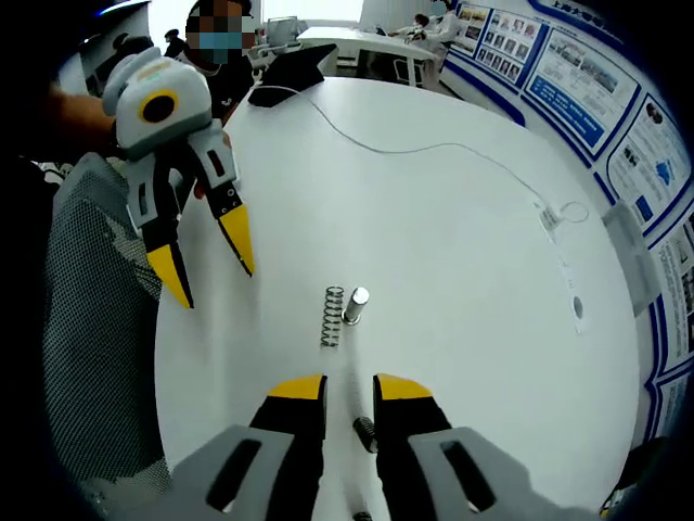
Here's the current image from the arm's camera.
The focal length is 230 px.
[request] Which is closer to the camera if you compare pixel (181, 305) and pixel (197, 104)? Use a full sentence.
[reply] Between pixel (197, 104) and pixel (181, 305), the nearer to the camera turns out to be pixel (197, 104).
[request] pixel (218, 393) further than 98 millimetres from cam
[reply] yes
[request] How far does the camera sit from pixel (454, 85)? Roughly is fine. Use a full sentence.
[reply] The distance from the camera to pixel (454, 85) comes out to 2411 millimetres.
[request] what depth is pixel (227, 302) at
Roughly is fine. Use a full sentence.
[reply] Measured from the camera, pixel (227, 302) is 189 millimetres away.
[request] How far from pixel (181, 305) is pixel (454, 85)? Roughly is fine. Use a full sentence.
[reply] The estimated distance from pixel (181, 305) to pixel (454, 85) is 4033 millimetres.
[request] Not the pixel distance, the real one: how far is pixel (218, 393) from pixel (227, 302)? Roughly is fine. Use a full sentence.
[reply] Pixel (218, 393) and pixel (227, 302) are 85 millimetres apart.
